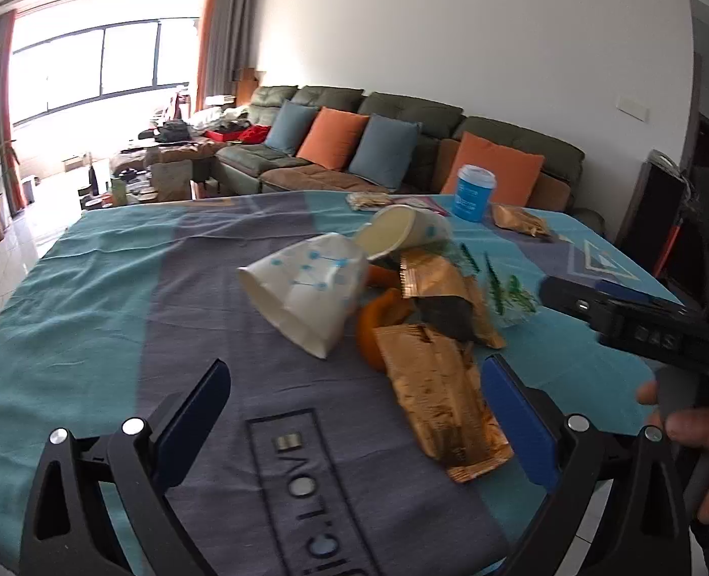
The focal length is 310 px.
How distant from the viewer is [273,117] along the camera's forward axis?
2316 millimetres

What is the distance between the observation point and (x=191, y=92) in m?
2.741

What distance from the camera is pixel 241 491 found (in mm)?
116

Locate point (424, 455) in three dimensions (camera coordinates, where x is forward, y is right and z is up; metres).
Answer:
(0.146, 0.037, -0.090)

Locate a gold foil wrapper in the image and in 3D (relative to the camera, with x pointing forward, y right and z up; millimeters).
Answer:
(433, 394), at (154, 42, -56)

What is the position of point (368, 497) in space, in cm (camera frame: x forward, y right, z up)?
(12.4, 0.6, -10.1)

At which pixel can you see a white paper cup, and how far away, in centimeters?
[307,288], 20.0 centimeters

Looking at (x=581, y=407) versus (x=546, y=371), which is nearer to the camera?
(x=581, y=407)

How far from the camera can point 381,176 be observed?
5.119 ft

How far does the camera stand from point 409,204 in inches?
17.42

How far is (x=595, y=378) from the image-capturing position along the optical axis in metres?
0.197

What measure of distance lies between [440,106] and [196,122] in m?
2.305

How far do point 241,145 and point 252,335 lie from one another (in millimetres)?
2358

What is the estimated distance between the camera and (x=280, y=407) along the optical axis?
161 mm

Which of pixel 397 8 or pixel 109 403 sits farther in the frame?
pixel 397 8

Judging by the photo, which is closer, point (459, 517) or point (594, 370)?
point (459, 517)

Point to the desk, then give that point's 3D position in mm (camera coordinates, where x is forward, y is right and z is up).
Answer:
(99, 268), at (227, -248, 15)

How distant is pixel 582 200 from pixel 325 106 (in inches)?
71.00

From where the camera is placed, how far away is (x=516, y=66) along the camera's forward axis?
120.9cm

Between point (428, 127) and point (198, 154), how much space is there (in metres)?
1.681
